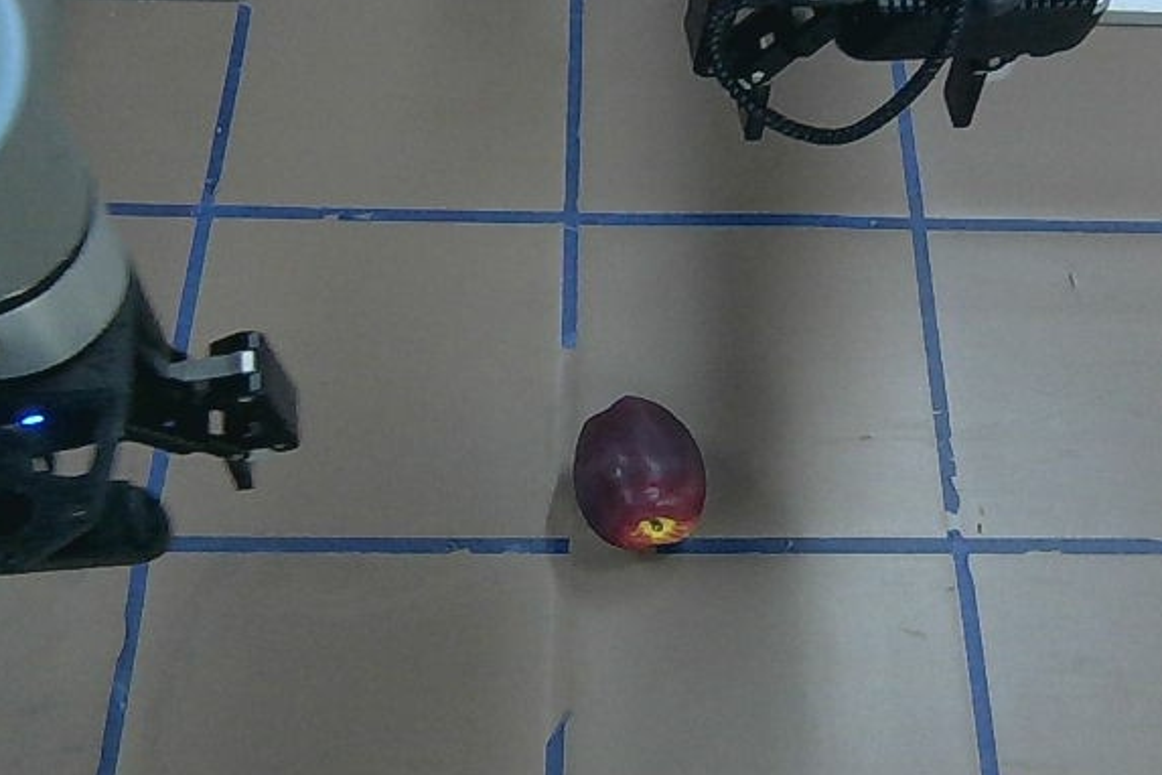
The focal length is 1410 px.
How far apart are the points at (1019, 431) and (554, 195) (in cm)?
35.2
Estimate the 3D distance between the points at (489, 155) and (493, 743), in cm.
41.1
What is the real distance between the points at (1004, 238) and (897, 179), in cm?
8.6
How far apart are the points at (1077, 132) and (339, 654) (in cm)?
63.0
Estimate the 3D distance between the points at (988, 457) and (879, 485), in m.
0.075
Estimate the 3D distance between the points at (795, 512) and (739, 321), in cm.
14.1
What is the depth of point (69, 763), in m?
0.775
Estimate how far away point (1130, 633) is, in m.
0.840
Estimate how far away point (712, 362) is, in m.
0.921
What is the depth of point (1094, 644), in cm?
83.9
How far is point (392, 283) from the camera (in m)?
0.941
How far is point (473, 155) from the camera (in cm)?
99.4
